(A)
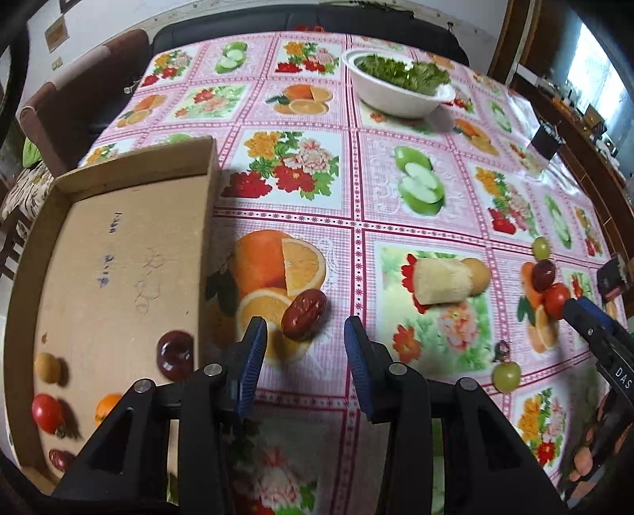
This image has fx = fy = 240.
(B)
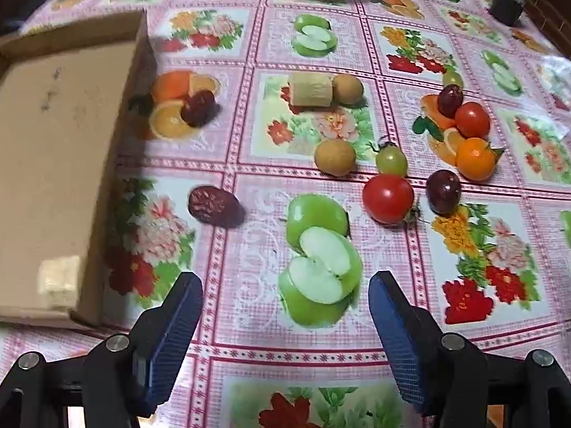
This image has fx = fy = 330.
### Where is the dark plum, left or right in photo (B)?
right

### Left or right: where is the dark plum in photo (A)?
left

